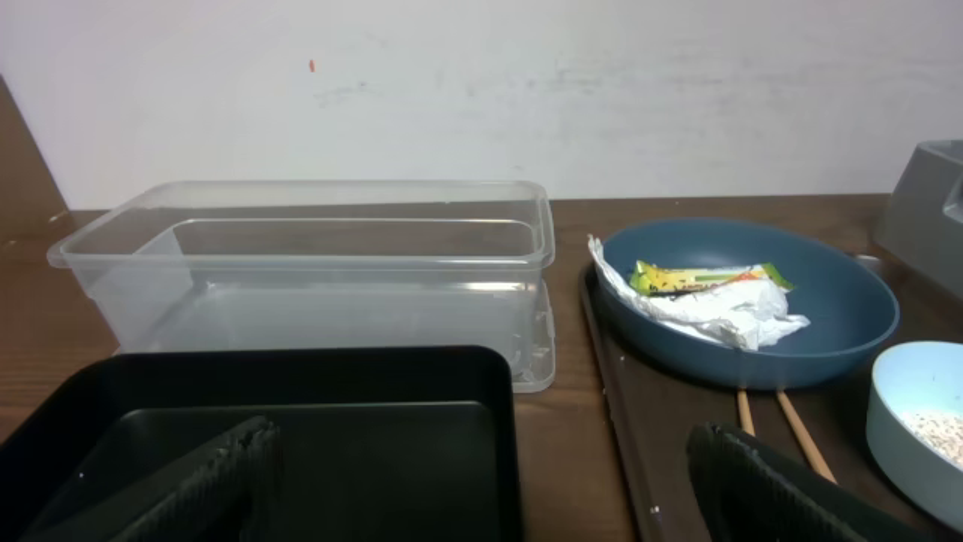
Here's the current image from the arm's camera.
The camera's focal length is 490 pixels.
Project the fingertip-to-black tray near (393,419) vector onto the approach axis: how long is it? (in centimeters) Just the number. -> 16.8
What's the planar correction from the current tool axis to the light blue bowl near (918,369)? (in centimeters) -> 25.7 to the right, 10.6 down
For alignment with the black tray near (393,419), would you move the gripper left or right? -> left
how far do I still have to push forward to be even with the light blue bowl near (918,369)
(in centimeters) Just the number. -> 16.2
